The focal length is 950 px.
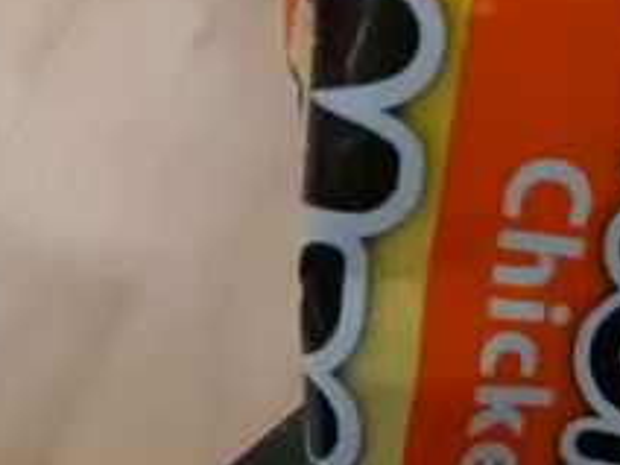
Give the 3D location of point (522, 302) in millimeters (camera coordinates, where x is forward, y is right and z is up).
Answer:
(60, 14, -5)

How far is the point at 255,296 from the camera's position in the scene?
24.4 cm

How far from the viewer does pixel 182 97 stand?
27.8 centimetres

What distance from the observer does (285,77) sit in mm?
296

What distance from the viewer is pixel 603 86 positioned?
0.184 ft

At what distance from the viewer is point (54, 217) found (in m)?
0.240

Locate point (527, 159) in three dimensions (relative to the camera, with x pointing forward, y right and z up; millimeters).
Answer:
(58, 14, 4)

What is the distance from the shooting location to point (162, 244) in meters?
0.245

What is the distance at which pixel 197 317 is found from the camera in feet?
0.771

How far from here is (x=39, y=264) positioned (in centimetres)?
23.0

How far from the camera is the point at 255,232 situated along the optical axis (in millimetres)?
257

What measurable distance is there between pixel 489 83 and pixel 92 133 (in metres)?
0.215

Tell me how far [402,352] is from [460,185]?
1.2 cm

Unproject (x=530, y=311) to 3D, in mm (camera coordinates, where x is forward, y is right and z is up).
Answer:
(60, 14, -5)
